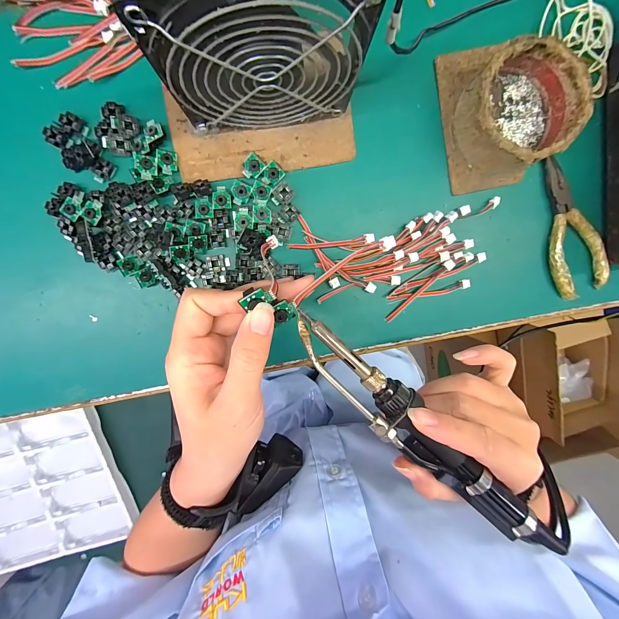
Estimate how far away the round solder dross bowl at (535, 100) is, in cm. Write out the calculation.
Edge pixels: (530, 36), (530, 164)
Physical span: about 10.0 cm
Span in the image = 164 - 36 = 128 px
Focal length: about 300 px
Depth = focal length * physical span / span in the image = 300 * 10.0 / 128 = 23.4 cm
